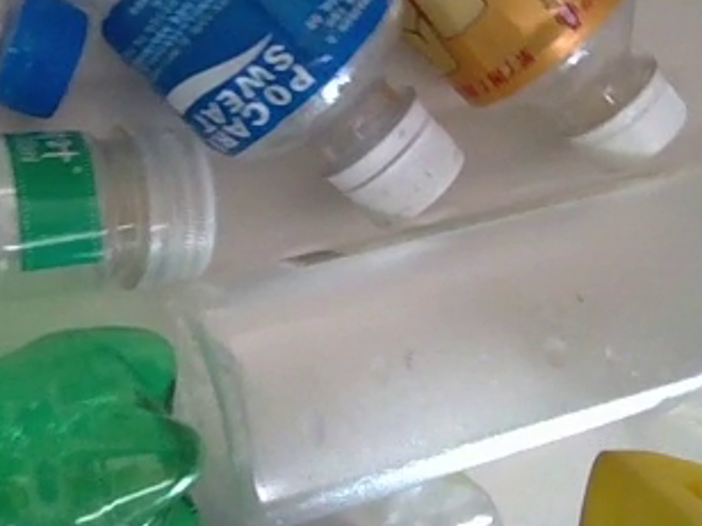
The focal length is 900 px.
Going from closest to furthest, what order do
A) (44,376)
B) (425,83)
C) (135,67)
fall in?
1. (44,376)
2. (135,67)
3. (425,83)

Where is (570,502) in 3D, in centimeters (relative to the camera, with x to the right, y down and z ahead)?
(6.5, 7.2, 29.2)

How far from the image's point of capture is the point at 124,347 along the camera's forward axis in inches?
7.74

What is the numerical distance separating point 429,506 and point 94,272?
0.096 meters

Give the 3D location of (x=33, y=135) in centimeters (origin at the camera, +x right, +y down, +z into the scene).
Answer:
(-7.4, -3.0, 20.0)

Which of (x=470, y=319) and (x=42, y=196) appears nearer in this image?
(x=42, y=196)

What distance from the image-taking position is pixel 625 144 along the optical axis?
0.841 feet

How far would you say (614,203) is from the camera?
241 mm

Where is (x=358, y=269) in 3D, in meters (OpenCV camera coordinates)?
(0.001, 0.001, 0.213)

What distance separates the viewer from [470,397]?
215mm

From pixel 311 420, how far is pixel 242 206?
0.075 meters

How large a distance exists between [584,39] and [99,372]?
0.146m

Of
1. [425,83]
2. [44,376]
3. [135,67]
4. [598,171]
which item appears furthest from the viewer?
[598,171]

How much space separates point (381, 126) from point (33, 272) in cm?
9.0

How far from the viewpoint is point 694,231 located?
0.795 ft

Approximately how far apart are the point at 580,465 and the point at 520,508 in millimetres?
24

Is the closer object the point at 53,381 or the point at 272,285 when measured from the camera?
the point at 53,381

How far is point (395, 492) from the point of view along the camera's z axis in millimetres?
217

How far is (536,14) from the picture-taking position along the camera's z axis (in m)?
0.227

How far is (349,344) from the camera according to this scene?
0.672 ft

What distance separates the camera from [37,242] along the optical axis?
0.191 meters

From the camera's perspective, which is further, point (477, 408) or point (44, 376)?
point (477, 408)
